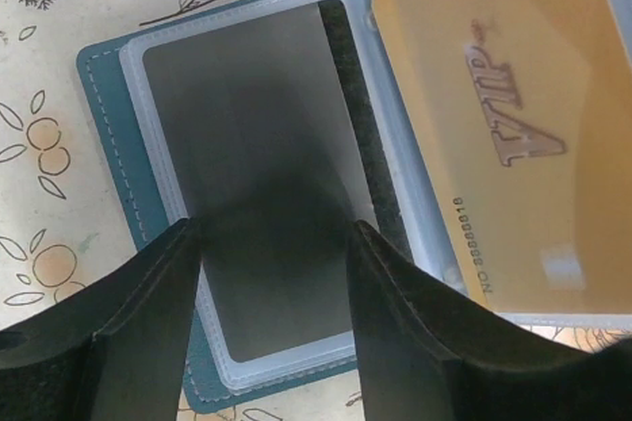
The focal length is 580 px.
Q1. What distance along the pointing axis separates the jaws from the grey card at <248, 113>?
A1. around 1.0 in

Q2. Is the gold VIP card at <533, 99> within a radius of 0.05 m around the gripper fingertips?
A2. no

